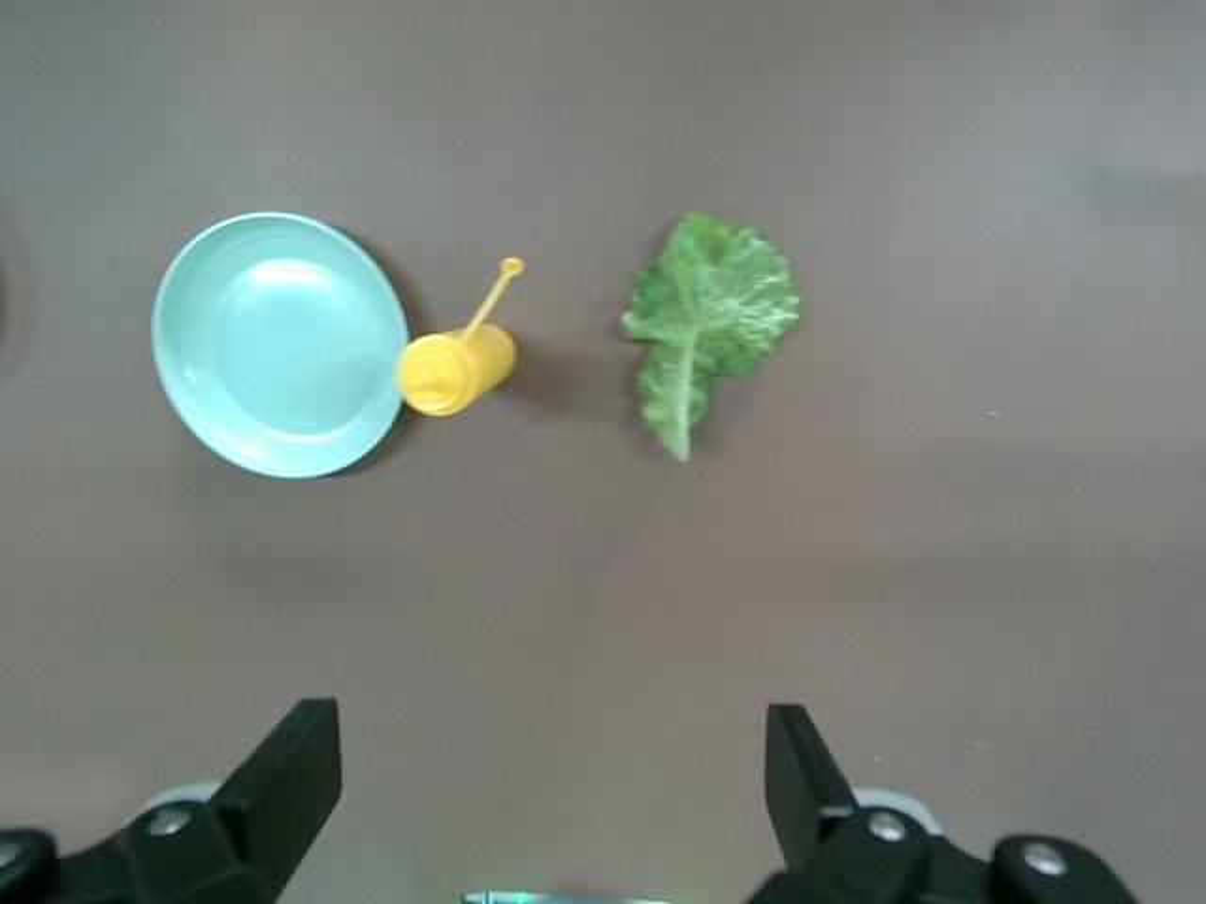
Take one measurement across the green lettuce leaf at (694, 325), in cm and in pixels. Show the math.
Real size: about 14.2 cm
Edges: (639, 394), (763, 240)
Apparent size = sqrt((763 - 639)^2 + (394 - 240)^2) = 198 px
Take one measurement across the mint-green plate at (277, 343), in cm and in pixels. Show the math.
Real size: about 20.0 cm
Edges: (279, 213), (279, 477)
Apparent size = 477 - 213 = 264 px
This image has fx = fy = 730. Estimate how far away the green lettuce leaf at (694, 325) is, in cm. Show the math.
Depth = focal length * real size / apparent size = 730 * 14.2 / 198 = 52.4 cm
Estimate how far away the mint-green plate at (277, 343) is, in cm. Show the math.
Depth = focal length * real size / apparent size = 730 * 20.0 / 264 = 55.3 cm
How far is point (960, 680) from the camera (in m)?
0.60
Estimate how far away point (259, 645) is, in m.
0.63
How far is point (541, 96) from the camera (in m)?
0.52
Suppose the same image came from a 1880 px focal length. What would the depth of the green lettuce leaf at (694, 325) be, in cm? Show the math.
Depth = focal length * real size / apparent size = 1880 * 14.2 / 198 = 134.8 cm
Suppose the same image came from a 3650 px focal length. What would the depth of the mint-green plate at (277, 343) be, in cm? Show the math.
Depth = focal length * real size / apparent size = 3650 * 20.0 / 264 = 276.5 cm
